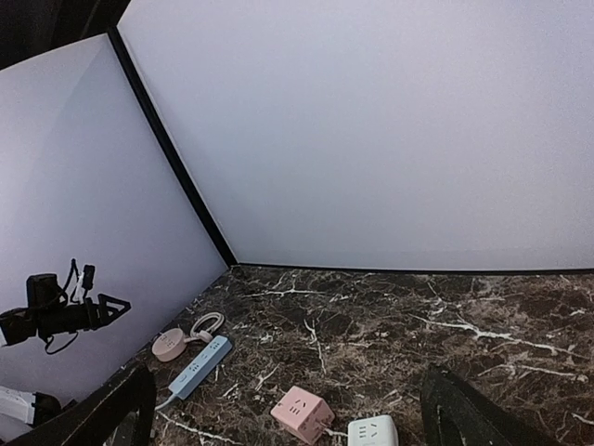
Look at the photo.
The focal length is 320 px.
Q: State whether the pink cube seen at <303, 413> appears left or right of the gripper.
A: right
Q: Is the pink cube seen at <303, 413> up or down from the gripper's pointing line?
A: down
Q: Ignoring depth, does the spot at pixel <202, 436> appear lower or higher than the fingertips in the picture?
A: Lower.
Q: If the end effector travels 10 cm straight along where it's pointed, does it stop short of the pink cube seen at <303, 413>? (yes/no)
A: Yes.
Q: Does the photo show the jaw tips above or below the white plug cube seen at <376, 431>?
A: Above.
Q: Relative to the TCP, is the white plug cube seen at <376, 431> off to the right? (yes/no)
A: Yes.
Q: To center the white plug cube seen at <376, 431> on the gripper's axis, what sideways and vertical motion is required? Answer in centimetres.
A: right by 10.5, then down by 27.5
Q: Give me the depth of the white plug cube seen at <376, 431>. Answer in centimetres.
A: 31.8
